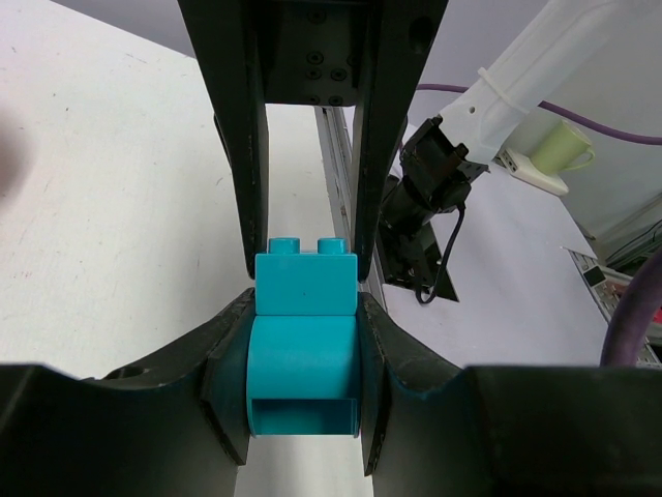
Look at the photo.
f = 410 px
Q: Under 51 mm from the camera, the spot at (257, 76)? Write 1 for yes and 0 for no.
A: 0
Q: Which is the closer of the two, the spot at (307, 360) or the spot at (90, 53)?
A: The spot at (307, 360)
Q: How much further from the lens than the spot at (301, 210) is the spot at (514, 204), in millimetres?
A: Roughly 326 mm
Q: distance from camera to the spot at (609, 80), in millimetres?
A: Roughly 799 mm
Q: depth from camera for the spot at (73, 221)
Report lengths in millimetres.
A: Roughly 337 mm
